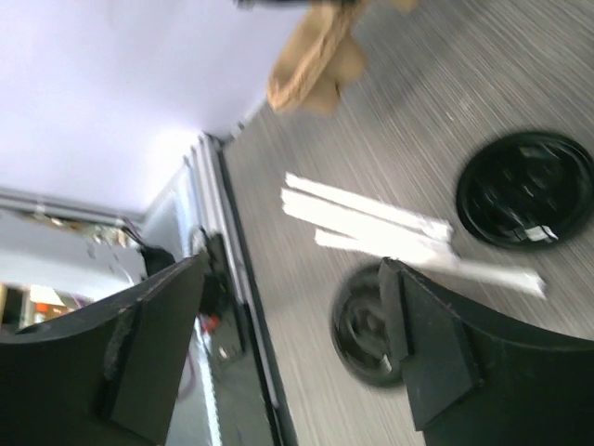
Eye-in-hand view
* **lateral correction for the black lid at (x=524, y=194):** Right by 7 inches
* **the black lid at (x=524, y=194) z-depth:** 10 inches
